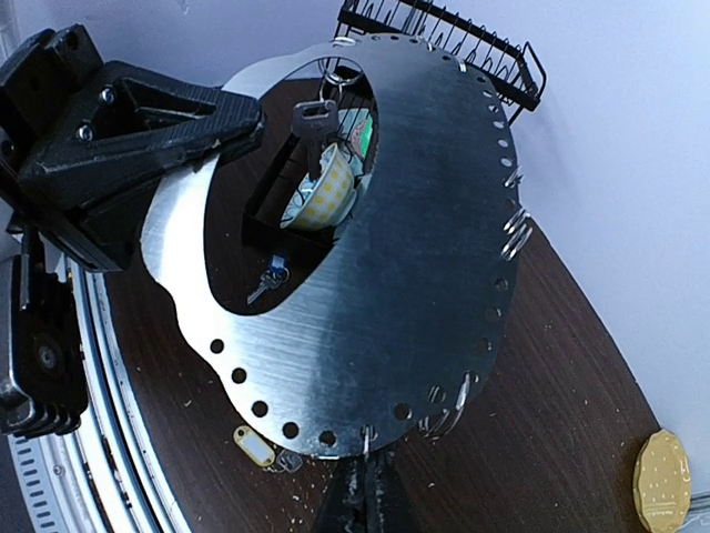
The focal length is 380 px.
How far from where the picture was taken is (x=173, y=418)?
323 millimetres

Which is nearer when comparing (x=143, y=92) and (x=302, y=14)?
(x=143, y=92)

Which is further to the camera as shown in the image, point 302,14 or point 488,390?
point 302,14

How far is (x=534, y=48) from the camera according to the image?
0.562 m

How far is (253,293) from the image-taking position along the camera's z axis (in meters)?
0.422

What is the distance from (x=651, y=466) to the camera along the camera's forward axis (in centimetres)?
43.5

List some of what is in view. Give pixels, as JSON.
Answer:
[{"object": "keyring", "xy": [444, 255]}]

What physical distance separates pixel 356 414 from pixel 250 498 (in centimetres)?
30.6

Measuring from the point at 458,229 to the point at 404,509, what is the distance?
0.079 m

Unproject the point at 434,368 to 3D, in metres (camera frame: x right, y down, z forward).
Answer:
(0.019, 0.027, 0.095)

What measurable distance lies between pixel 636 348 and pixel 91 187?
754 millimetres

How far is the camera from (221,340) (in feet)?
0.308

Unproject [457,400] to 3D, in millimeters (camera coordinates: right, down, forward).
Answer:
(26, 36, 92)

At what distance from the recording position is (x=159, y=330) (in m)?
0.364

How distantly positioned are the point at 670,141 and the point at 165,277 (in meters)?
0.646

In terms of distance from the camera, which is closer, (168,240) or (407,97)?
(168,240)

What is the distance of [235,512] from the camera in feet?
0.961

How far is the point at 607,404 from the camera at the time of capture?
1.621 ft
